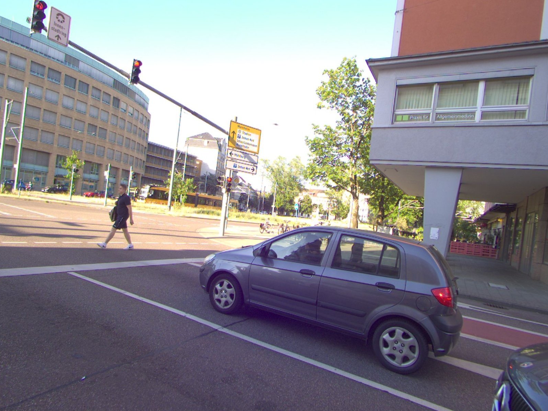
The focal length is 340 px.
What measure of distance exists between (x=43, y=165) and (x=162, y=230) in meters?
55.3

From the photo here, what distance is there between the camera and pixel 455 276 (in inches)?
164

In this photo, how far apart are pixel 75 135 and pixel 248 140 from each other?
57891mm

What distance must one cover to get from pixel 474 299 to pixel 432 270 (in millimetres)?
7435

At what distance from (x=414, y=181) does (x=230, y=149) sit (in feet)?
32.1

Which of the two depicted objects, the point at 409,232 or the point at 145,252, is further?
the point at 409,232

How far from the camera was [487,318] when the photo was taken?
24.8ft

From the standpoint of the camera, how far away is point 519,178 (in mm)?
13996

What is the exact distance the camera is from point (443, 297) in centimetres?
371

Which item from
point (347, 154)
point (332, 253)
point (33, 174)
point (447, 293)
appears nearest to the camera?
point (447, 293)

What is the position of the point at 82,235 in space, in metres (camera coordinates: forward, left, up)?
(10.79, 6.30, -0.93)

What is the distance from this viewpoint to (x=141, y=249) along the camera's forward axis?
955 centimetres

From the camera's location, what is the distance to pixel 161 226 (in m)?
18.8

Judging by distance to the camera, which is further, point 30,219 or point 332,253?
point 30,219

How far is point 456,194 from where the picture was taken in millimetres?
13187

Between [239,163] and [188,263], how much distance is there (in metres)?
10.2

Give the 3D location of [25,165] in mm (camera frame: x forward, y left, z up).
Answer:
(56233, 42593, 6642)

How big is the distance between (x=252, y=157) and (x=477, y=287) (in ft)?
39.3

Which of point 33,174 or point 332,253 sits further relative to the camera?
point 33,174

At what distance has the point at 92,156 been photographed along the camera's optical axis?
66498 millimetres

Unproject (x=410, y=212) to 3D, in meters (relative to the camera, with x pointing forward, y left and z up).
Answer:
(72.31, -28.56, -1.37)

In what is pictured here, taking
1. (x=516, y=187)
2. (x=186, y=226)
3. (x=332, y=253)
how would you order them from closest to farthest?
(x=332, y=253) < (x=516, y=187) < (x=186, y=226)

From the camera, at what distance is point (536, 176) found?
13.1 m
